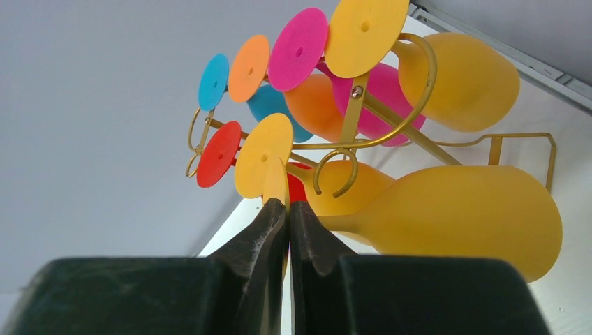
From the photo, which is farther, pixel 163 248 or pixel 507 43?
pixel 163 248

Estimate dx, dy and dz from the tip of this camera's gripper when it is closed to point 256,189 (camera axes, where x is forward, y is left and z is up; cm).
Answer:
(8.6, 2.6, 0.0)

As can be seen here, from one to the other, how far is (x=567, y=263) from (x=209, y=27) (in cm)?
63.8

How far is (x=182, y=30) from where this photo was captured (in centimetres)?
54.2

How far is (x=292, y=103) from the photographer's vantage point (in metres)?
0.36

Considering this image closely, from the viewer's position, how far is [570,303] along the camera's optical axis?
339 mm

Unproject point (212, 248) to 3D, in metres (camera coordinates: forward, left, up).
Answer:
(0.931, 0.251, -0.254)

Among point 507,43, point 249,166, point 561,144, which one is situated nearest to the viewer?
point 249,166

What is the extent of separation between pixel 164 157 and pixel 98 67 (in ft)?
0.80

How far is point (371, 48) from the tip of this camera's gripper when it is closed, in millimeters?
119

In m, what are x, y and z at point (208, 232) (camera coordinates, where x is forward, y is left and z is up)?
(0.975, 0.276, -0.216)

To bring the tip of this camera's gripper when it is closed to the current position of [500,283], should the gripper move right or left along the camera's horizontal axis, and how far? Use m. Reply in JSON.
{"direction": "right", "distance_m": 0.025}

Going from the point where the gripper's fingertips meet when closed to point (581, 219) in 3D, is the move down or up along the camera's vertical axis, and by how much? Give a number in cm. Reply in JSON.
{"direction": "down", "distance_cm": 4.4}

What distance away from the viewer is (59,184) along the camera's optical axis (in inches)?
26.28

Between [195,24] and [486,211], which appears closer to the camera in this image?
[486,211]

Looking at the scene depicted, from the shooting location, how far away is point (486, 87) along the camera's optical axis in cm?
25.4

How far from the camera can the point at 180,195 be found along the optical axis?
820 millimetres

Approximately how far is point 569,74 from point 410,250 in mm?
447

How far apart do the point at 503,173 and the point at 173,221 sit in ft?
2.84

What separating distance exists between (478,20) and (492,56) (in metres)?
0.31

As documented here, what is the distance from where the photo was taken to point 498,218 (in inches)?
6.66

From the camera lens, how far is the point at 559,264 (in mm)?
354

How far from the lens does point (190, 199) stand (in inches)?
33.36

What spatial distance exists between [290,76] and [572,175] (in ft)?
1.22

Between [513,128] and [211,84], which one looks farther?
[513,128]

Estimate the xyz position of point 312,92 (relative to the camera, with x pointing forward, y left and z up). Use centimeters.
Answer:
(34.6, -2.1, 8.5)

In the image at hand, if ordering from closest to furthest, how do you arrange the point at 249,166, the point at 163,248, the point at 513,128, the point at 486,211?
the point at 486,211, the point at 249,166, the point at 513,128, the point at 163,248
